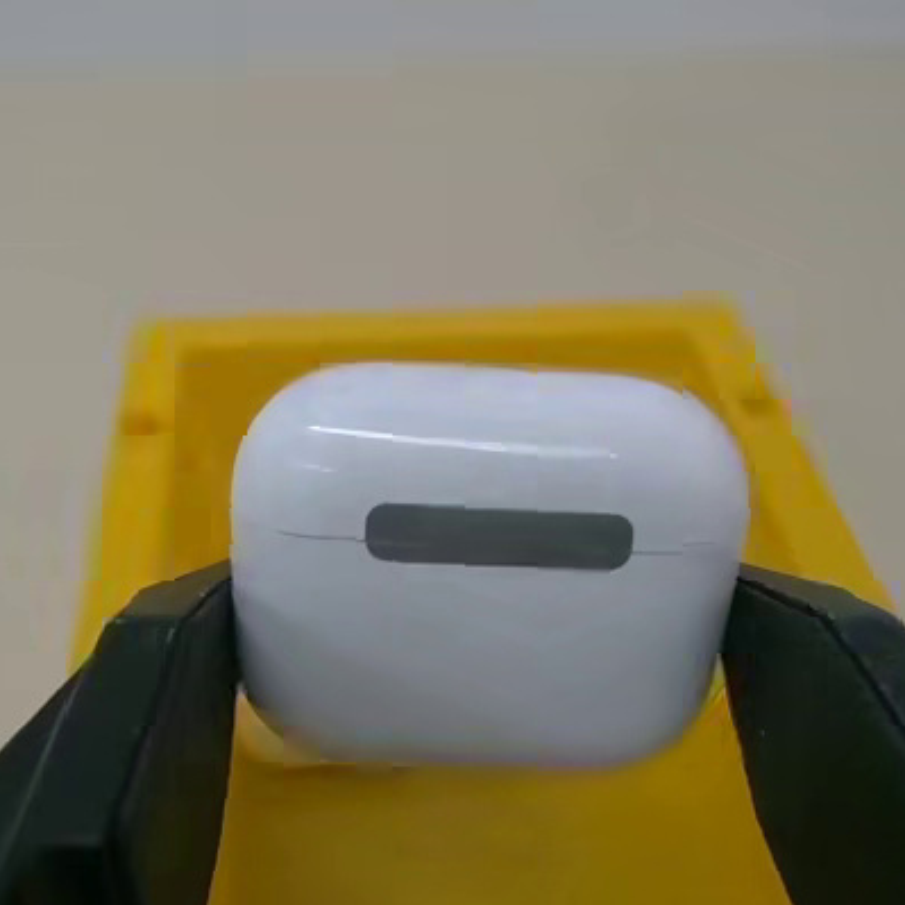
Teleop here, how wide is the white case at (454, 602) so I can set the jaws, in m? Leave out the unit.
0.049

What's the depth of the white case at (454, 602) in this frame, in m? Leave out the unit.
0.085

